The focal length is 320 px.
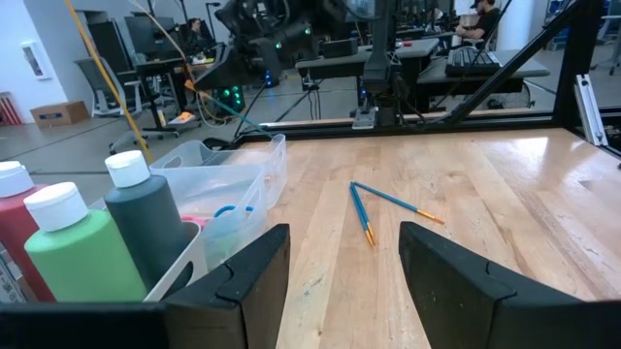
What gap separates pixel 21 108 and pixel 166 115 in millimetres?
2880

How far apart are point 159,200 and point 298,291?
0.162 m

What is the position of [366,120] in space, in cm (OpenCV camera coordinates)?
(13.4, -14.3, 78.9)

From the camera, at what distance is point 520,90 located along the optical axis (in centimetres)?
85.2

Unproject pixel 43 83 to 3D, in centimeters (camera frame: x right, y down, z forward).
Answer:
(-423.3, -147.3, 487.9)

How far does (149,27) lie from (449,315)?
13.981ft

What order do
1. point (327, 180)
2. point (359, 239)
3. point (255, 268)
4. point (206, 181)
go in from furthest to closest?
point (327, 180) → point (206, 181) → point (359, 239) → point (255, 268)

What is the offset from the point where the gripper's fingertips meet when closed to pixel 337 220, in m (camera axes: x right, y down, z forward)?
(0.023, 0.040, 0.326)

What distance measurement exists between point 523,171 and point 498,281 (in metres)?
0.531

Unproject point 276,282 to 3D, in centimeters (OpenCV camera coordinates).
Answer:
(-1.0, 2.8, 8.4)

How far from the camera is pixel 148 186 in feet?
0.838

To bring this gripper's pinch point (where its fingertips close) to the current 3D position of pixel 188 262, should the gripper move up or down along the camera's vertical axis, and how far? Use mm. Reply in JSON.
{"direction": "down", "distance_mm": 56}

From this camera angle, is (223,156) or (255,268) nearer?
(255,268)

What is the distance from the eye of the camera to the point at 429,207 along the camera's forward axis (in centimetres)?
43.7

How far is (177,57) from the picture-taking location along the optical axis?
374.2cm

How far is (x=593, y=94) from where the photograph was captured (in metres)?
0.607

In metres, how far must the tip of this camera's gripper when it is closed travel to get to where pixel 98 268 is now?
0.184

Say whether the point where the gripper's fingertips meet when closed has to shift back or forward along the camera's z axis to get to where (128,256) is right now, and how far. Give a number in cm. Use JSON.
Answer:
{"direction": "forward", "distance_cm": 12.5}

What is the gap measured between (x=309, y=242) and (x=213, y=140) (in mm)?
450

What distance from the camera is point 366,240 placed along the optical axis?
15.15 inches

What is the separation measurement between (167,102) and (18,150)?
2181 millimetres

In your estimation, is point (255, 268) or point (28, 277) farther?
point (28, 277)

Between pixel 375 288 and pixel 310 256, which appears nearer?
pixel 375 288

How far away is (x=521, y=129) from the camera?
0.671m

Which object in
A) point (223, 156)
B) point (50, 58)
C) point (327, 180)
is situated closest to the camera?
point (327, 180)

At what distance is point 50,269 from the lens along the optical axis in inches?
7.54

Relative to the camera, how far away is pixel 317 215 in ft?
1.485
